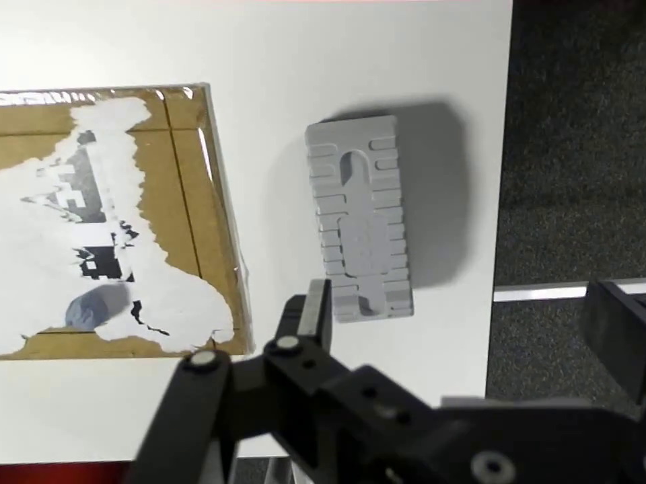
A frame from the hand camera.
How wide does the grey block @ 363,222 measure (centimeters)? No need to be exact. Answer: 5
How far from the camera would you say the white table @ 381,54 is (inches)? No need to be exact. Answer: 12
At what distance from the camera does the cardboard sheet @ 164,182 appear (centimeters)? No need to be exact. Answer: 33
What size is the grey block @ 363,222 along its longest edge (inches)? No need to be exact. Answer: 5
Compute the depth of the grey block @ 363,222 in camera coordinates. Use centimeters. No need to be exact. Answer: 28
